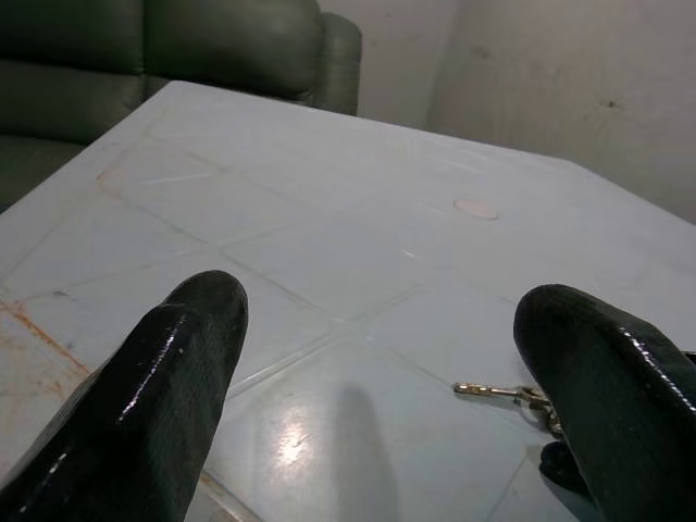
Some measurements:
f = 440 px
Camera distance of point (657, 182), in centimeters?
approx. 81.8 centimeters

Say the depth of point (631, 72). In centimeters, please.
approx. 85.7 centimeters

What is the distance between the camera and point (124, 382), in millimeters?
approx. 61 millimeters

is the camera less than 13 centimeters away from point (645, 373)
yes

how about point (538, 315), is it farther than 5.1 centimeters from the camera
yes

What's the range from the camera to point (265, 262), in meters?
approx. 0.287 meters

